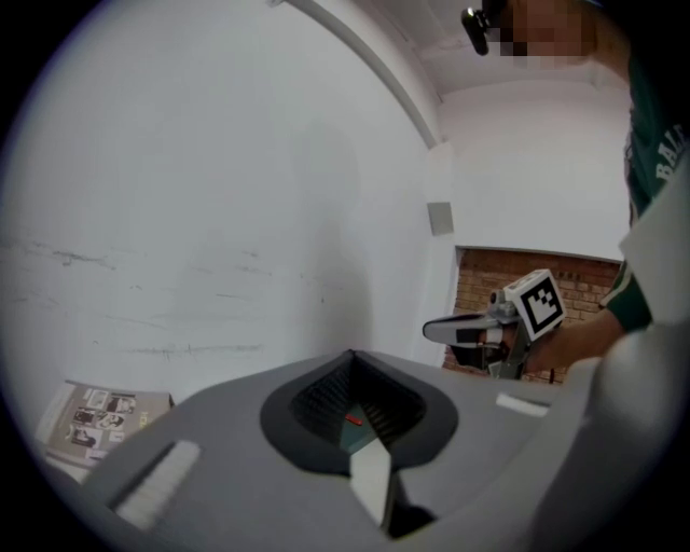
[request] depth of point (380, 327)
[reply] Somewhere near 26.4 inches.
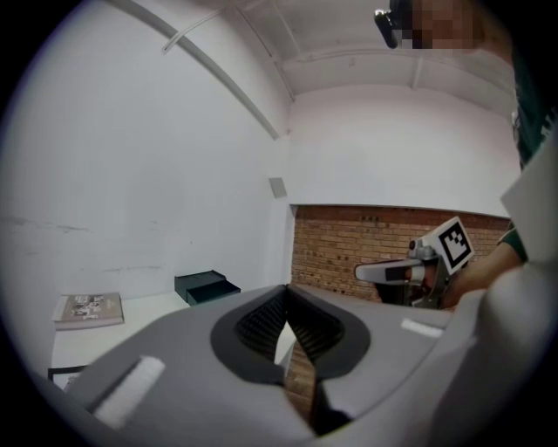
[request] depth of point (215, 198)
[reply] Somewhere near 29.9 inches.
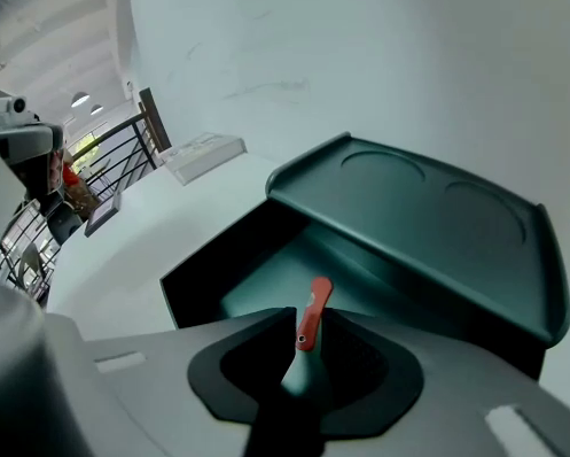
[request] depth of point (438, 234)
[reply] Somewhere near 3.4 inches.
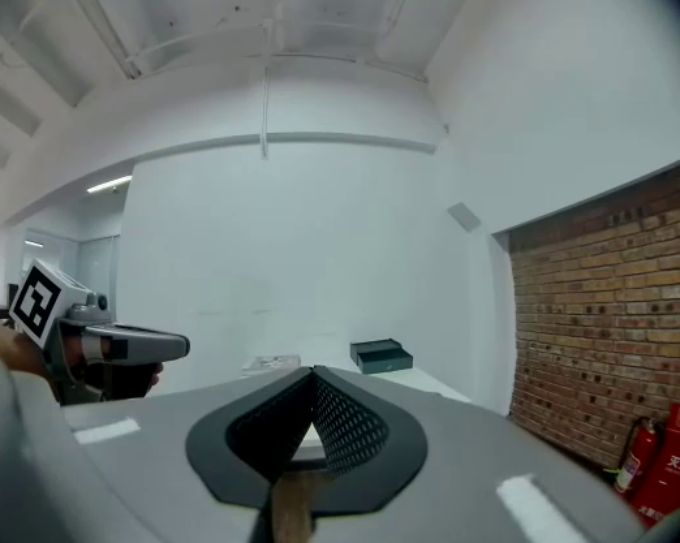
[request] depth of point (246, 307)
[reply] Somewhere near 37.9 inches.
